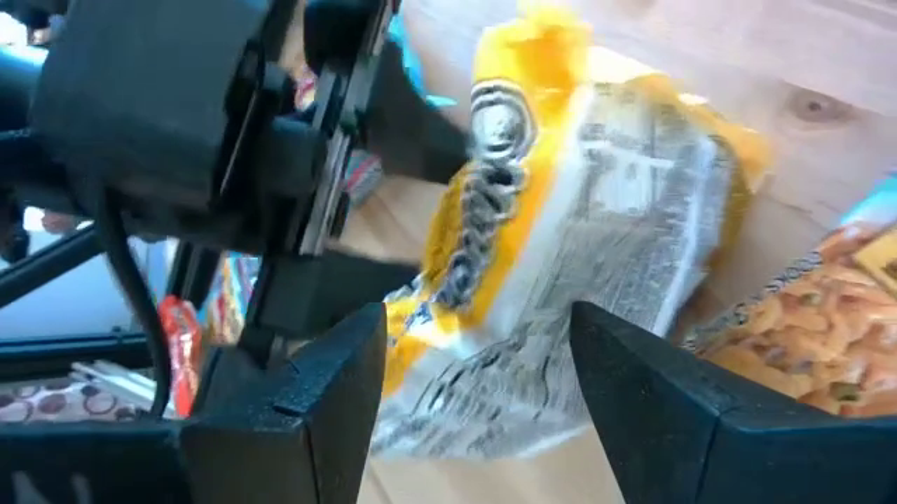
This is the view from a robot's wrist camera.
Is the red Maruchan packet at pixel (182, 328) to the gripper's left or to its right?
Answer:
Left for the red Maruchan packet at pixel (182, 328).
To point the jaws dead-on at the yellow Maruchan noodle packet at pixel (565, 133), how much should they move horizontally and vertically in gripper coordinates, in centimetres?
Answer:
Move the gripper 1.7 cm right and 4.4 cm up.
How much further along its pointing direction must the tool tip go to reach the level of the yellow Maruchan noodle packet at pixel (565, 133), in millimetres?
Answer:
It's 10 mm.
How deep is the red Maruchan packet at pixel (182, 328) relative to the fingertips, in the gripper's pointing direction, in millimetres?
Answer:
About 250 mm along the axis.
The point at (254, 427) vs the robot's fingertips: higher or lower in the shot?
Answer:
In the shot, the point at (254, 427) appears lower than the robot's fingertips.
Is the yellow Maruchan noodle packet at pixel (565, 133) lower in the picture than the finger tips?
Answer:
No.
